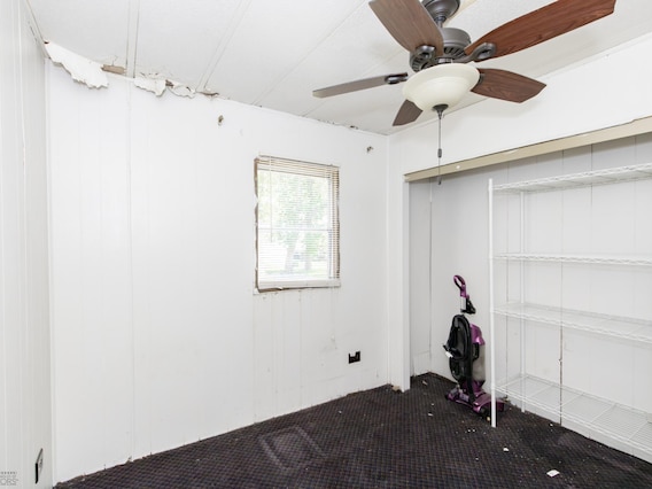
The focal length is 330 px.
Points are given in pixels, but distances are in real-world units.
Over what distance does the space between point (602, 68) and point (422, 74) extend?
4.38 feet

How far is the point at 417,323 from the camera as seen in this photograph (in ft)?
11.0

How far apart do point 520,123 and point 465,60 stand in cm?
113

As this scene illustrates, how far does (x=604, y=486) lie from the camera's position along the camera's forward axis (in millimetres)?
1851

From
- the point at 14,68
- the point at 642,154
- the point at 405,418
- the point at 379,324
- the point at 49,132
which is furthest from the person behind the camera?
the point at 379,324

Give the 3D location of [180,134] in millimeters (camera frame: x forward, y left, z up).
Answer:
(2151, 947, 713)

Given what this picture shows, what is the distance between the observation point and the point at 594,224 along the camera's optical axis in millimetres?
2305

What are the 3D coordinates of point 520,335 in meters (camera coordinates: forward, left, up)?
(2.72, -1.55, -0.73)

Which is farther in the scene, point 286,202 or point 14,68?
point 286,202

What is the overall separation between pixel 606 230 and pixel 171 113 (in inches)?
115

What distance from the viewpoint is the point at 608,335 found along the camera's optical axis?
7.32 ft

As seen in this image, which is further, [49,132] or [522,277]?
[522,277]

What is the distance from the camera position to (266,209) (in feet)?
8.23

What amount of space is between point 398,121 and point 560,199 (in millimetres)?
1454

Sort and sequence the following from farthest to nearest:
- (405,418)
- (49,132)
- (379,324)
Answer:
(379,324)
(405,418)
(49,132)

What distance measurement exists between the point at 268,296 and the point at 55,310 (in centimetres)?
126

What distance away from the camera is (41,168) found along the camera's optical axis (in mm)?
1650

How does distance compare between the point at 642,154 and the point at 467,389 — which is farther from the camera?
the point at 467,389

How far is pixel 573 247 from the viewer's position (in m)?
2.40

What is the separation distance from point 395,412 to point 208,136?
2490mm

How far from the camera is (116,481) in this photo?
1837 millimetres

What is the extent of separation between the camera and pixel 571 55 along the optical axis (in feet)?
6.18

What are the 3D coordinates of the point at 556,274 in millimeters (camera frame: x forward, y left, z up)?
(2507, -1684, -223)
